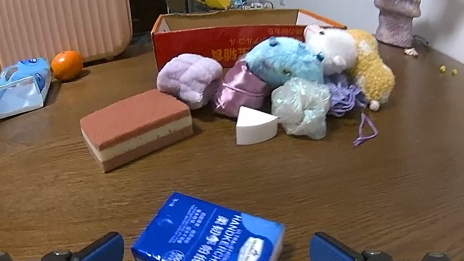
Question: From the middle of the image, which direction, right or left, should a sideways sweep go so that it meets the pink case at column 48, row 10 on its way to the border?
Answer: left

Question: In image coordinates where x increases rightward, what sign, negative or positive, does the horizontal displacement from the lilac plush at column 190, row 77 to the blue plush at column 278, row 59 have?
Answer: positive

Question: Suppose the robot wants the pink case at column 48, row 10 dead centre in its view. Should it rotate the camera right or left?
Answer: left

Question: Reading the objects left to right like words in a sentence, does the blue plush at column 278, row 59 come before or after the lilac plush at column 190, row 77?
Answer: after

